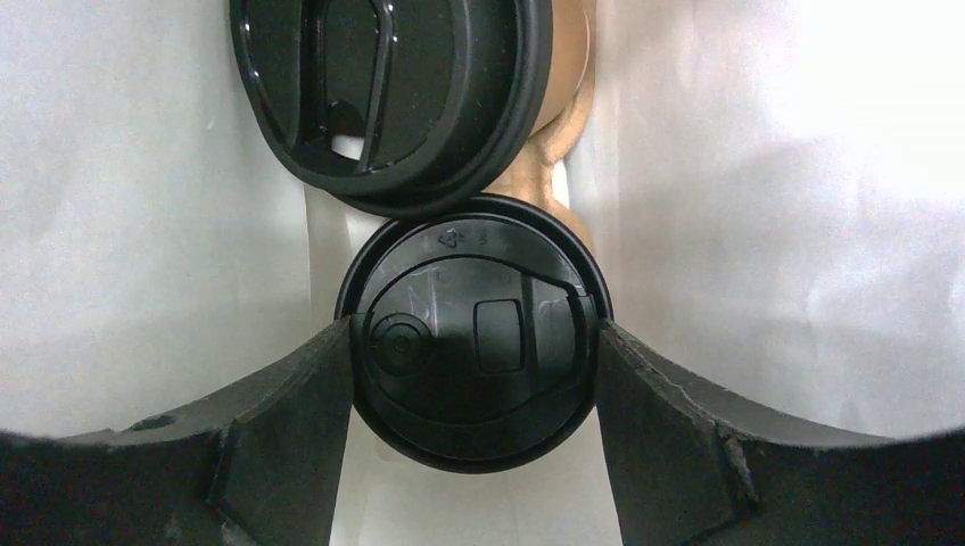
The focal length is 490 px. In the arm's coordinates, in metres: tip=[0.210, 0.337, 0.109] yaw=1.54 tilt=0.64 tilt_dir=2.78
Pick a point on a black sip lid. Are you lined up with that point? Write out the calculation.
Black sip lid: pixel (473, 296)
Spot straight below the gripper: (474, 329)
Error right in the image ≈ -0.001 m
Error up in the image ≈ 0.013 m
Image right, in the arm's axes = (cos(yaw), sin(yaw)) = (cos(1.54), sin(1.54)) = (0.031, 1.000)
Image up, in the arm's axes = (-sin(yaw), cos(yaw)) = (-1.000, 0.031)
Move = error right · image right + error up · image up = -0.001 · (0.031, 1.000) + 0.013 · (-1.000, 0.031) = (-0.013, -0.001) m
Goal = tip + move = (0.210, 0.337) + (-0.013, -0.001) = (0.197, 0.336) m
Length of the move = √((-0.013)² + (-0.001)²) = 0.013 m
Lined up (within 0.02 m)? 0.013 < 0.02, so yes
